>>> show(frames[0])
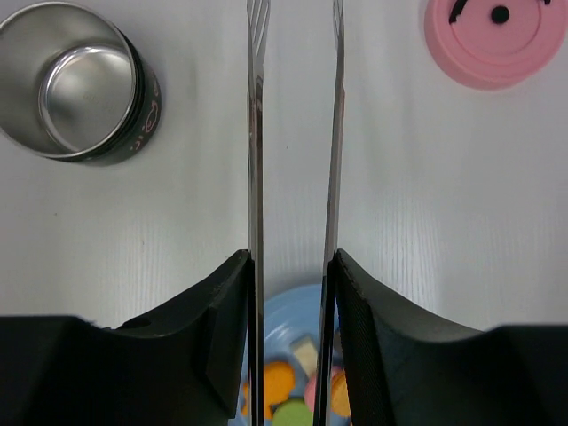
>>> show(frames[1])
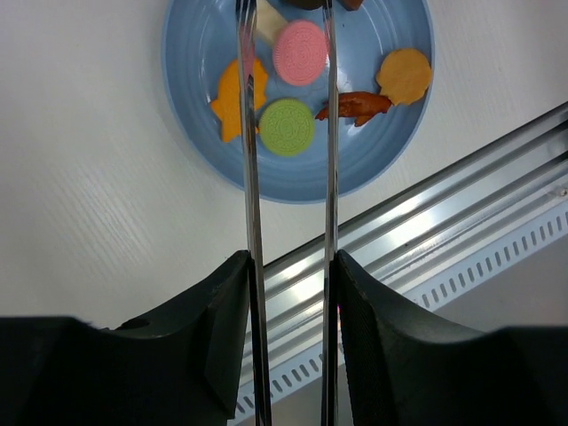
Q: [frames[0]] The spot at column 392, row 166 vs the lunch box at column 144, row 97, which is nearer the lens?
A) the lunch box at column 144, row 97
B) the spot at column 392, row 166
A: A
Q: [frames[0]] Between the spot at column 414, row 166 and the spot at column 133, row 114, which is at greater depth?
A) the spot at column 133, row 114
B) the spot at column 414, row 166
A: B
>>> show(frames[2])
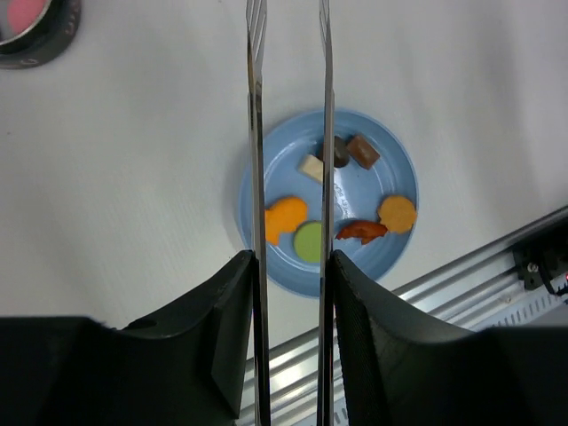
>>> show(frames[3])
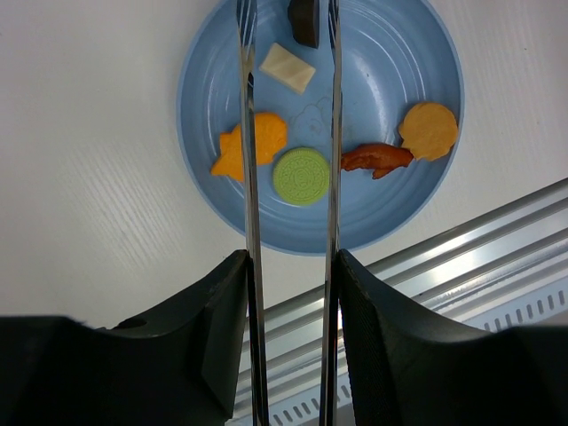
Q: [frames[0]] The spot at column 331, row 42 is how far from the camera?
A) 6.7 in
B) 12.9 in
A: B
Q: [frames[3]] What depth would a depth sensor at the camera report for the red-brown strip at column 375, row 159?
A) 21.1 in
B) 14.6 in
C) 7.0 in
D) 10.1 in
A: D
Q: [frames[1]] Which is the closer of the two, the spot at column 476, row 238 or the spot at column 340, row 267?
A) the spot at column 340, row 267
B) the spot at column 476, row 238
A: A
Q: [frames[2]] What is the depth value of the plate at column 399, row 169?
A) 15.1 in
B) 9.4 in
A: A
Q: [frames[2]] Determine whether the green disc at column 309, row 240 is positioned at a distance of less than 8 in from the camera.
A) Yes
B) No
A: B
